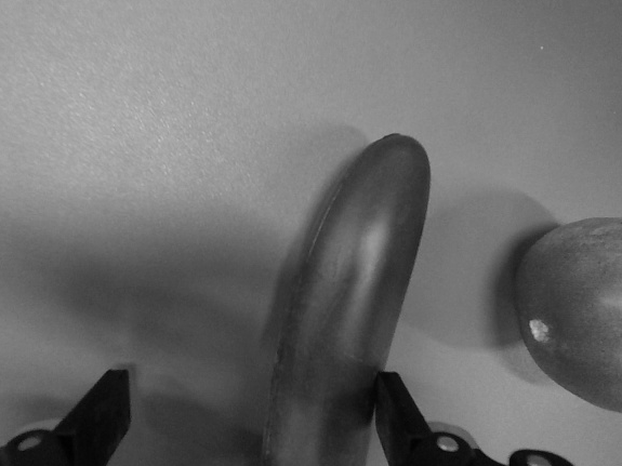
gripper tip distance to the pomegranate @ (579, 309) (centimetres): 12
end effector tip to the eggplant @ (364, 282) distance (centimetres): 6
